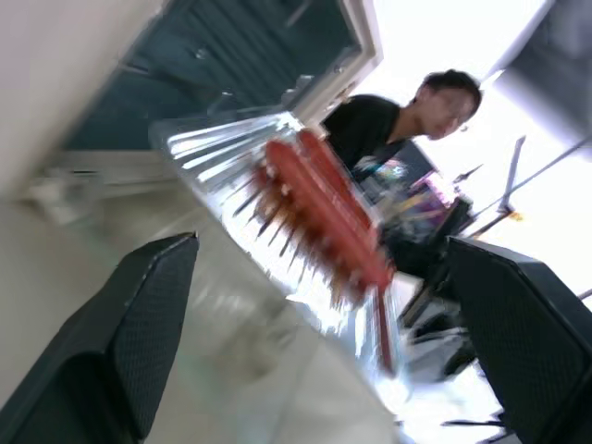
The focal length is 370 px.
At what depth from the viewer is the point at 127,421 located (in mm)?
65

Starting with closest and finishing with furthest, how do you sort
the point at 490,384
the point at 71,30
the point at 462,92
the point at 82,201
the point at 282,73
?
the point at 490,384
the point at 71,30
the point at 82,201
the point at 282,73
the point at 462,92

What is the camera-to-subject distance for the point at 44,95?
134 mm

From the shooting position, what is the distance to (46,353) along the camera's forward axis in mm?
57

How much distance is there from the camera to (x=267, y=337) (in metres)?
0.25

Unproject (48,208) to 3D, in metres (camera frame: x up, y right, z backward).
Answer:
(0.007, -0.120, -0.176)

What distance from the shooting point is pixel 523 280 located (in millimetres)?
71

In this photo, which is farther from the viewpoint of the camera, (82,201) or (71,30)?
(82,201)

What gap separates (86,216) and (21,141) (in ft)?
0.17

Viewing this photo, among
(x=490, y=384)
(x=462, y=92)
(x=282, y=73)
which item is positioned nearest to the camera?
(x=490, y=384)

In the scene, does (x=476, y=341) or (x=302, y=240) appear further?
(x=302, y=240)

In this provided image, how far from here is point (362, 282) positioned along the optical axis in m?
0.25

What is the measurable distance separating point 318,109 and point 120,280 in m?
0.38

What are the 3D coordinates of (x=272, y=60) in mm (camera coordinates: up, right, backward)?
(167, -24, -373)

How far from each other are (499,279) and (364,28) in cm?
35.7

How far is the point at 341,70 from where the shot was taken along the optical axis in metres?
0.39

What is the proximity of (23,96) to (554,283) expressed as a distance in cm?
17.6

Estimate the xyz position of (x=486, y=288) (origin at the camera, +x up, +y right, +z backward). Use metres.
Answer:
(-0.015, 0.043, -0.081)

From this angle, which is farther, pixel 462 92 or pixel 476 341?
pixel 462 92

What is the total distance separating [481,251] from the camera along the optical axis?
8.4 cm

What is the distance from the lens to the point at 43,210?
0.17 meters

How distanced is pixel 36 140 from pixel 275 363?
0.18m

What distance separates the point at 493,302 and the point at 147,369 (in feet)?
0.24
